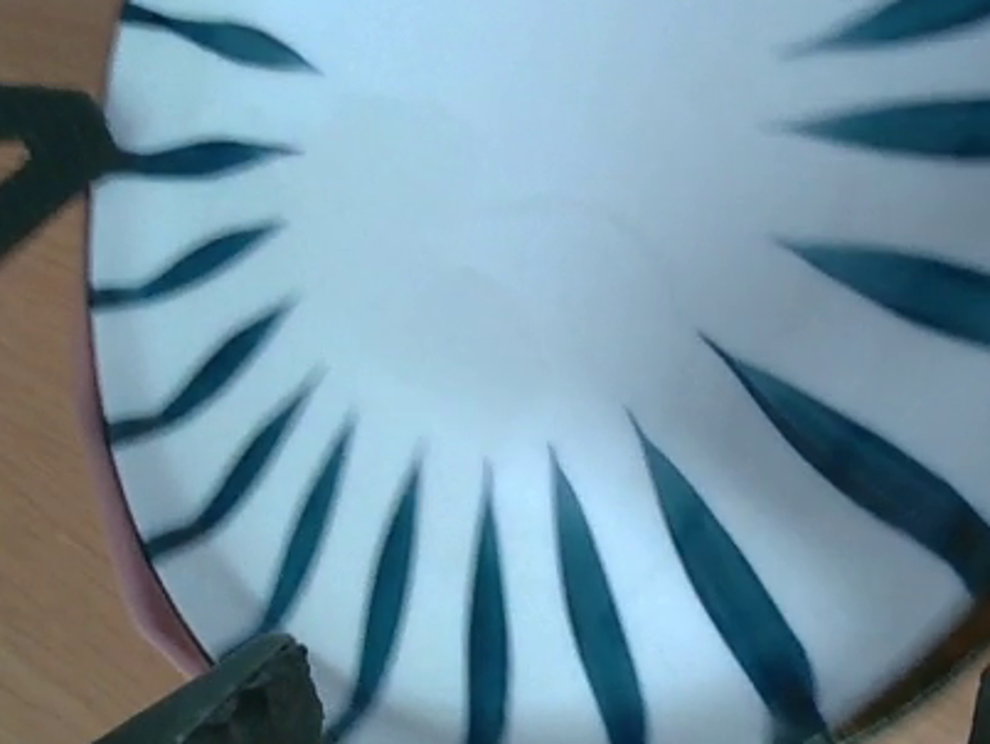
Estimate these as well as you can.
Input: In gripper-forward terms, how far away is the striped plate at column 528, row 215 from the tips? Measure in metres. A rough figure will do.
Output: roughly 0.07 m
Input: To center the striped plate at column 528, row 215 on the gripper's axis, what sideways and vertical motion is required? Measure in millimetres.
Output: left: 19 mm, up: 22 mm
